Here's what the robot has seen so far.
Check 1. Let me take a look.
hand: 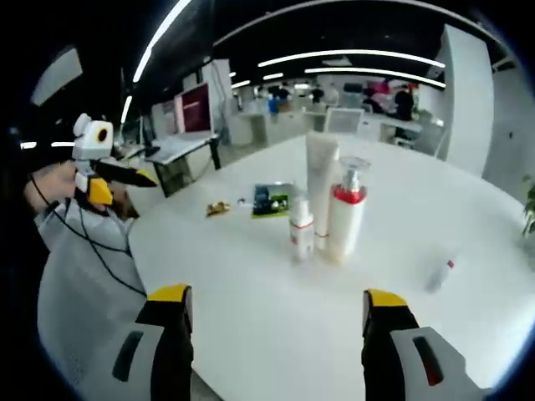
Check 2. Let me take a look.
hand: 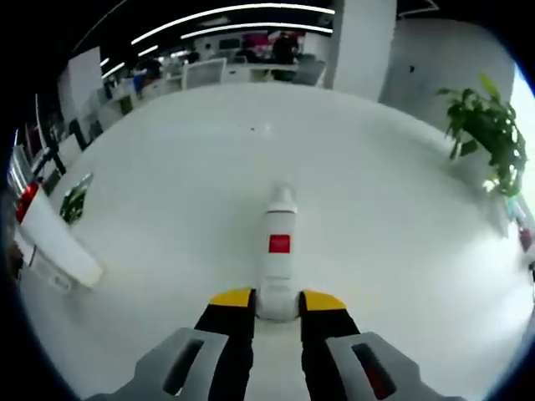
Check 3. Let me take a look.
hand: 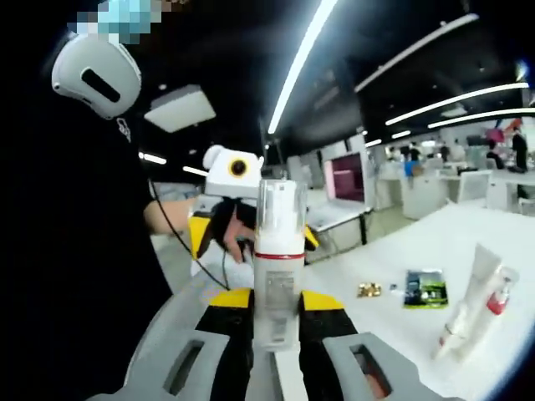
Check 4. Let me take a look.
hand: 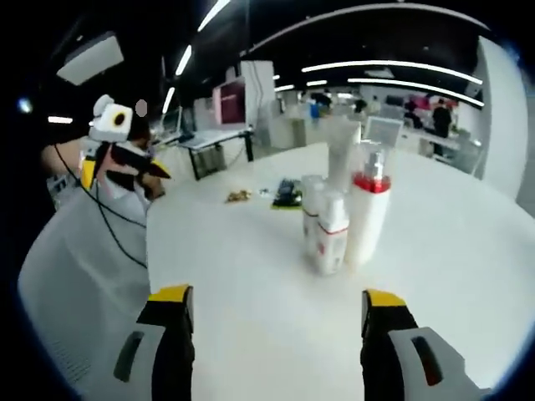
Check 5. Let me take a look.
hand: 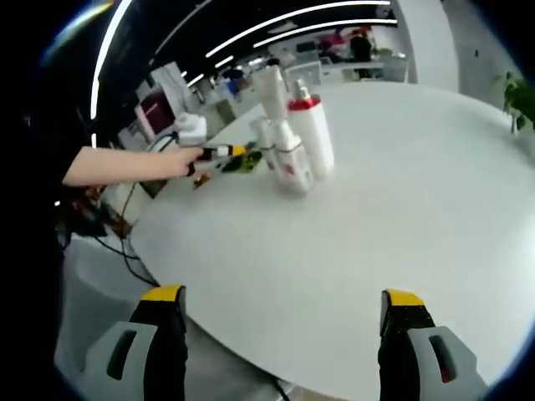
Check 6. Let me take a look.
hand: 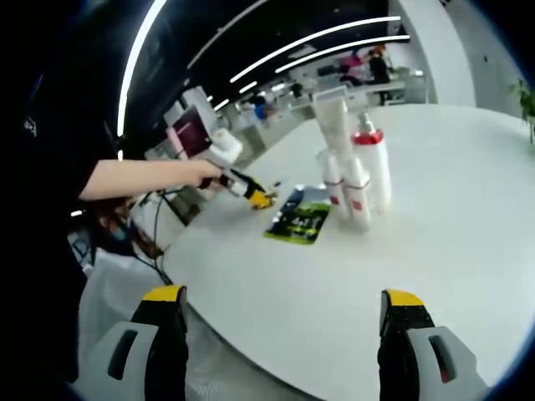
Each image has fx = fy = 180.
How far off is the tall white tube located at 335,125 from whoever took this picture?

around 216 millimeters

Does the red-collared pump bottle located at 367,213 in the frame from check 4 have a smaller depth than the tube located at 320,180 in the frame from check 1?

yes

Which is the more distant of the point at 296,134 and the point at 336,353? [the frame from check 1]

the point at 296,134

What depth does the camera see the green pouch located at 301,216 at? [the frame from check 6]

around 334 millimeters

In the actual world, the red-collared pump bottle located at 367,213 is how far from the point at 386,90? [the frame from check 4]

around 4160 millimeters

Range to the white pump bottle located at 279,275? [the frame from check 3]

around 94 millimeters

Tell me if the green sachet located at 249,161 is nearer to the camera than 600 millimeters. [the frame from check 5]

yes

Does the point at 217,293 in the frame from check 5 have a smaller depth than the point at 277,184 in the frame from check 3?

no

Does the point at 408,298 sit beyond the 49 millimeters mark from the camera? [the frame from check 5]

yes

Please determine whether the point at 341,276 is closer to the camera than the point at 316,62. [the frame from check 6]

yes

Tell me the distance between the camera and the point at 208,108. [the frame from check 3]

around 2415 millimeters

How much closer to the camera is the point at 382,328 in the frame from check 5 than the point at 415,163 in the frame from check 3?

2169 millimeters

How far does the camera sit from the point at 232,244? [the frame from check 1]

around 335 millimeters

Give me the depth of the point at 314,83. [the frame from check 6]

around 3120 millimeters

